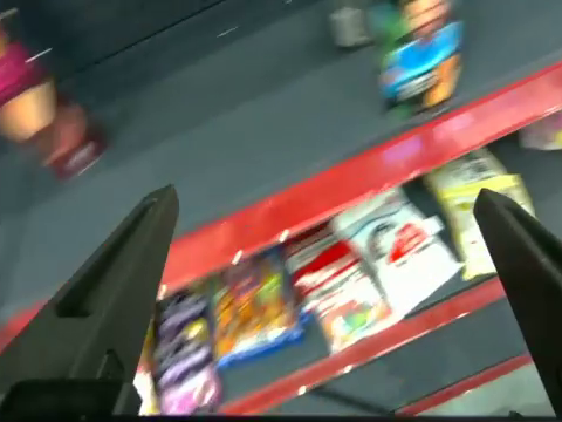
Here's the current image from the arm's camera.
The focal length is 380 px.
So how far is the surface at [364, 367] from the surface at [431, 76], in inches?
around 32.5in

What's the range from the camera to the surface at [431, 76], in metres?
around 0.288m

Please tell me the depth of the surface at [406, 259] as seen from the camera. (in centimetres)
around 63.6cm

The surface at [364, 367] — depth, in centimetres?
around 94.0cm

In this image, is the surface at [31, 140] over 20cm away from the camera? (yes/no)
yes

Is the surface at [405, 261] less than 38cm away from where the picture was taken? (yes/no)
no

